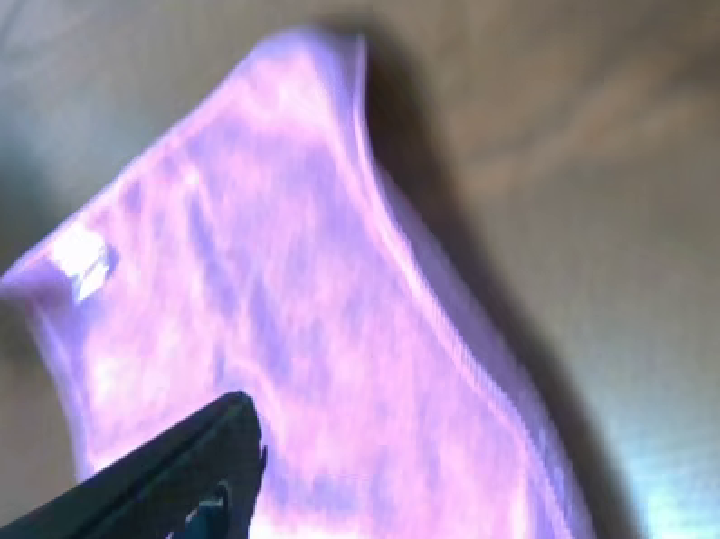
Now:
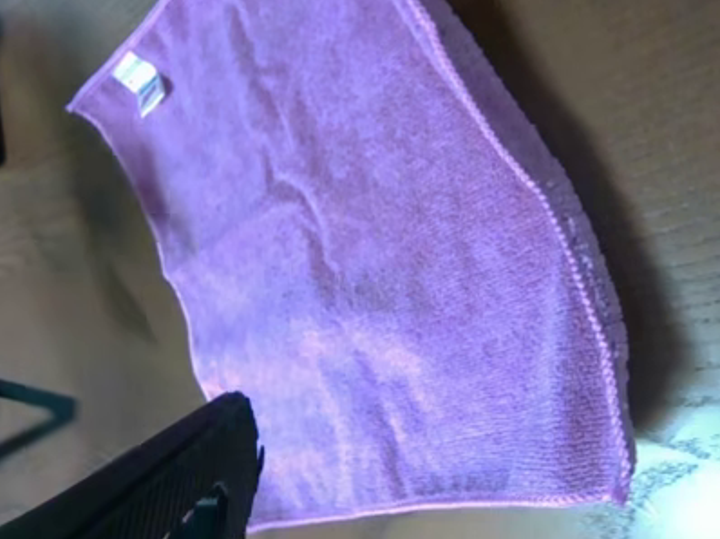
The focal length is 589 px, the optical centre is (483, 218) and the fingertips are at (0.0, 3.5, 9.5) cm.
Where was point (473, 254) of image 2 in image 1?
[439, 452]
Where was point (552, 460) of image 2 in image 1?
out of view
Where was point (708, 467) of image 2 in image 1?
out of view
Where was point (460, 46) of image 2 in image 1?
[431, 255]
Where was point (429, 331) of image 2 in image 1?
[393, 532]
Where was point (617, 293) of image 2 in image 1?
[586, 501]
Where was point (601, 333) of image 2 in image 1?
out of view
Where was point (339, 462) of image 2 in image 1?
out of view
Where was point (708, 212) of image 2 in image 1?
[664, 420]
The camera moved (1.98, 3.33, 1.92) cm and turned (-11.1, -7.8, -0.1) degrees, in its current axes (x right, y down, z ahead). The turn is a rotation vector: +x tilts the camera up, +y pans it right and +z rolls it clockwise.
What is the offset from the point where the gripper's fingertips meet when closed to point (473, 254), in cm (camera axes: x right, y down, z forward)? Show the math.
Same point in image 1: (439, 452)
Lens distortion: small
Corrected for the turn = (439, 452) rotated by (11.1, 7.8, 0.1) degrees = (519, 328)
Disparity in y = 328 - 254 = 74 px
Pixels from centre = 328 - 218 = 110 px
Depth = (focal length * move down - pixels from centre * move ahead) / disparity = (589 * 3.33 - 110 * 1.92) / 74 = (1961.37 - 211.2) / 74 = 1750.17 / 74 = 23.7 cm
Right of the camera = (x - centre x) * depth / focal length = (473 - 483) * 23.7 / 589 = -0.4 cm
Down from the camera = (y - centre y) * depth / focal length = (254 - 218) * 23.7 / 589 = 1.4 cm
From the fingertips = (right, down, depth) - fingertips = (-0.4, 1.4, 23.7) - (0.0, 3.5, 9.5) = (-0.4, -2.1, 14.2) cm
Between the fingers? no
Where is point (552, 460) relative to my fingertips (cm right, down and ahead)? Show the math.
Same point in image 1: out of view, so can't triangulate
Estimated depth: about 20.7 cm
Right of the camera = (x - centre x) * depth / focal length = (552 - 483) * 20.7 / 589 = 2.4 cm
Down from the camera = (y - centre y) * depth / focal length = (460 - 218) * 20.7 / 589 = 8.5 cm
From the fingertips = (right, down, depth) - fingertips = (2.4, 8.5, 20.7) - (0.0, 3.5, 9.5) = (2.4, 5.0, 11.2) cm
Between the fingers? no
